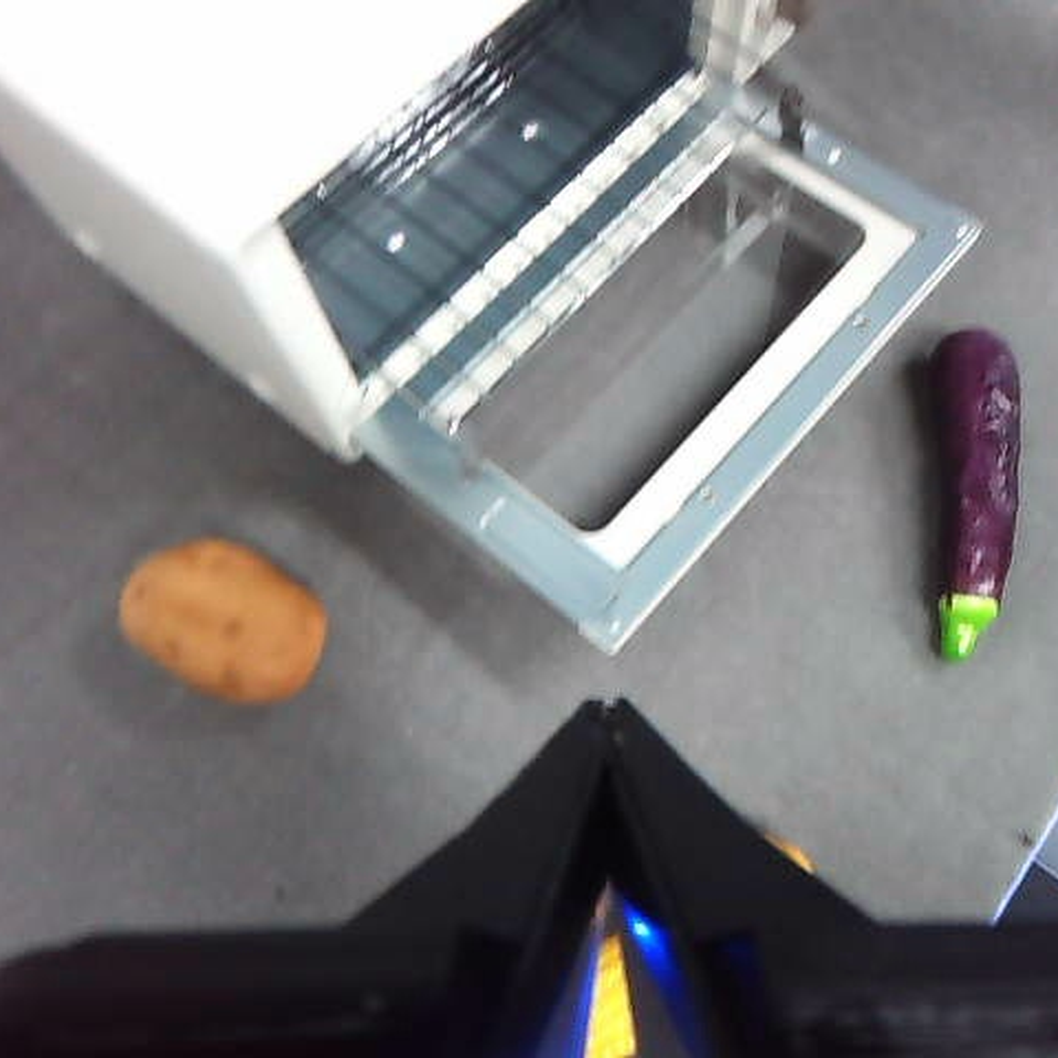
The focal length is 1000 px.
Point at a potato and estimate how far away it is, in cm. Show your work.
Pixel: (225, 624)
Edges: (142, 563), (310, 680)
Apparent size = sqrt((310 - 142)**2 + (680 - 563)**2) = 205 px
Physical size ~ 9.1 cm
Depth = focal length * physical size / apparent size = 1000 * 9.1 / 205 = 44.4 cm
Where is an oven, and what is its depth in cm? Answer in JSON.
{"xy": [327, 155], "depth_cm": 32.6}
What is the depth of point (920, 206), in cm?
51.4
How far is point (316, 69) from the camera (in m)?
0.335
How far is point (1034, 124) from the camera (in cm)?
58.3
